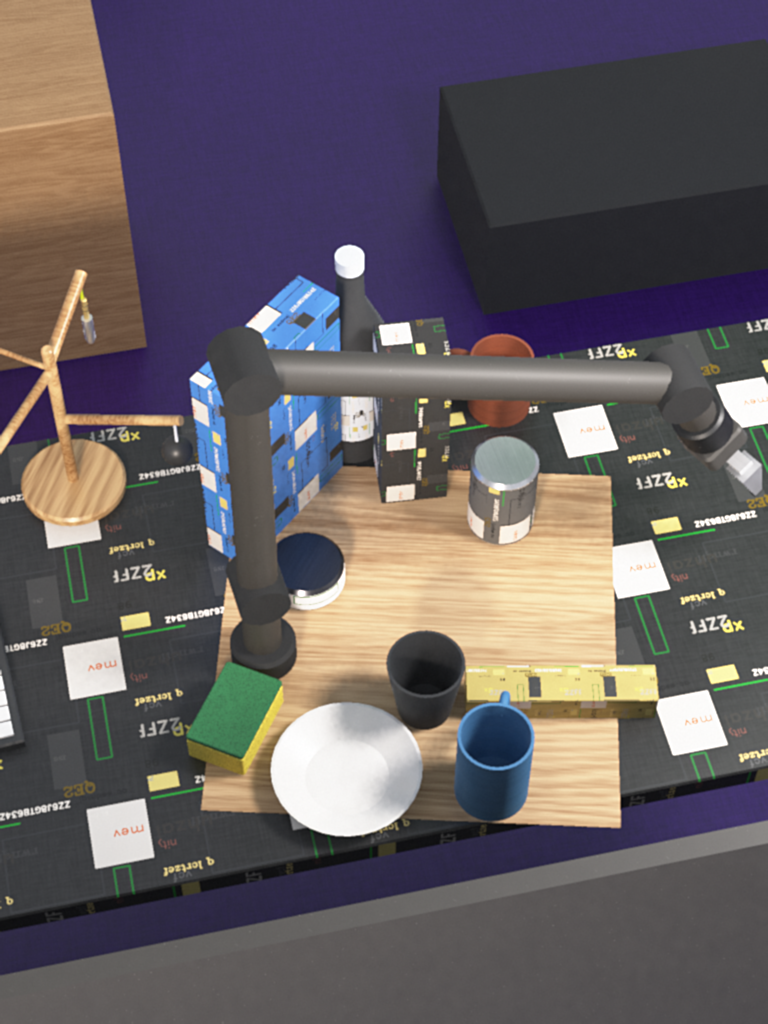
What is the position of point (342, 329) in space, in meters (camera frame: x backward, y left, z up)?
(-2.100, 0.044, 0.195)

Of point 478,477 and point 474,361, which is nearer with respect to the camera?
point 474,361

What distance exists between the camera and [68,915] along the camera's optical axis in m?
1.952

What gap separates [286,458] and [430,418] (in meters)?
0.161

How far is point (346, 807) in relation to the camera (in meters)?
1.996

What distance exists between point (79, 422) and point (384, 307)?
1.516 meters

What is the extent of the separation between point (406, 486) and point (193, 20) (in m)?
2.135

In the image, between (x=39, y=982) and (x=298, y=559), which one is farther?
(x=298, y=559)

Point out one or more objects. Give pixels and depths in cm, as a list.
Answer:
- can (311, 569): 213.3 cm
- cup (425, 677): 207.5 cm

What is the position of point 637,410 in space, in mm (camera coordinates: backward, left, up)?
(-2312, -298, 119)

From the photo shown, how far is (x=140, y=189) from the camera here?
12.348 feet

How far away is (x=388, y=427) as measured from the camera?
2.120 meters

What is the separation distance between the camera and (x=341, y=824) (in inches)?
77.73

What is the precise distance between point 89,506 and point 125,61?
1999 mm

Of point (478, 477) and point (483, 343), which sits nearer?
point (478, 477)

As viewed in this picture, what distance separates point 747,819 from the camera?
116.89 inches

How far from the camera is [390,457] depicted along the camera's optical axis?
2.162 meters

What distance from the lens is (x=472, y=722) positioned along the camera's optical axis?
1961 mm
